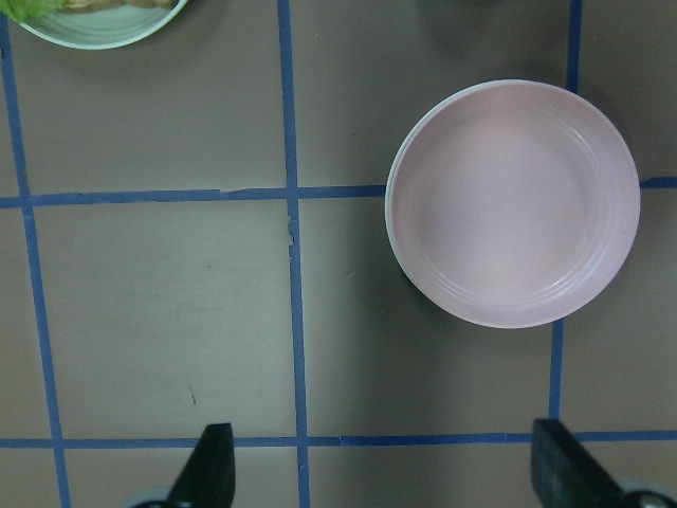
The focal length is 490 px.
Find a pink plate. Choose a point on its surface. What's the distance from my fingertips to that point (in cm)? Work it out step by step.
Where the fingertips would meet: pixel (379, 431), depth ≈ 16.0 cm
Pink plate: pixel (513, 187), depth ≈ 42.9 cm
Forward = object depth − fingertip depth = 42.9 − 16.0 = 26.9 cm
Right of the fingertips ≈ 13.7 cm
Down from the fingertips ≈ -11.6 cm
Distance = √(forward² + right² + down²) = √(26.9² + 13.7² + (-11.6)²) = 32.3 cm
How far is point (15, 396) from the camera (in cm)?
47.7
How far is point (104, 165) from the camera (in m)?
0.437
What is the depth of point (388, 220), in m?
0.417
